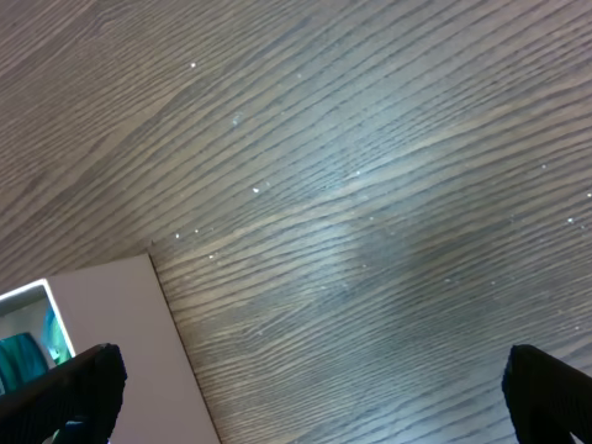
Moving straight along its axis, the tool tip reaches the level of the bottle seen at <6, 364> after 0.174 m.
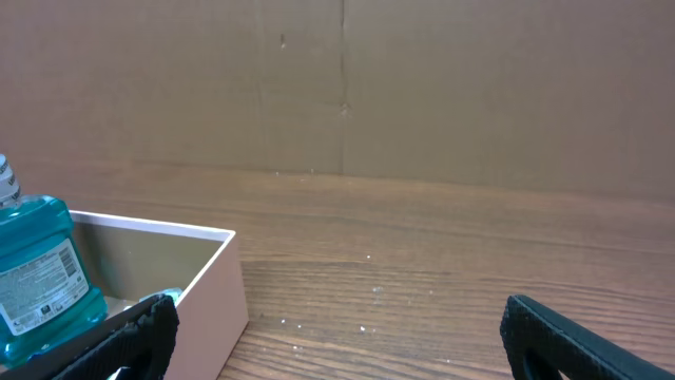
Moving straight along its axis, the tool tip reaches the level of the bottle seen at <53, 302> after 0.139 m.
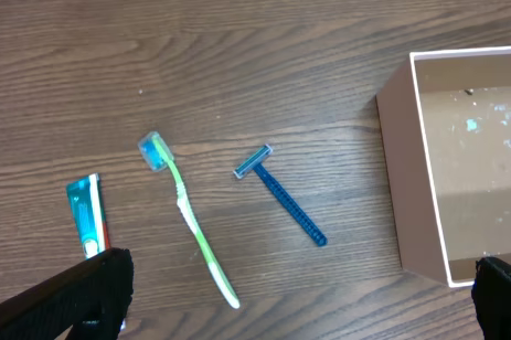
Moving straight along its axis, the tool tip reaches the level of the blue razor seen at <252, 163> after 0.238 m.
